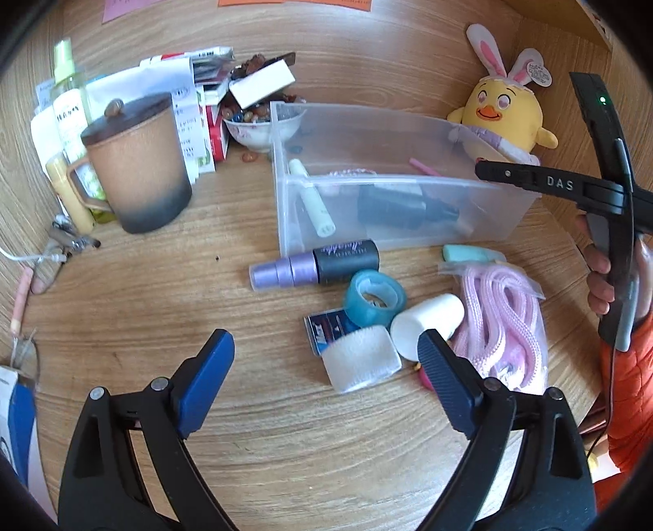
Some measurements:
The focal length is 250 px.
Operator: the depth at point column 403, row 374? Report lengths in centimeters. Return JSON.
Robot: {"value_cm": 14.2}
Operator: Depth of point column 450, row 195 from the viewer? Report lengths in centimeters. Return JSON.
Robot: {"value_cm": 16.1}
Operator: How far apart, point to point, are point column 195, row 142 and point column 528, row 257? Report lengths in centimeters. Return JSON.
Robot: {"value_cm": 40.2}
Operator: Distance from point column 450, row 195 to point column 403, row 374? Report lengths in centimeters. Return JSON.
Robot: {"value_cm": 12.7}
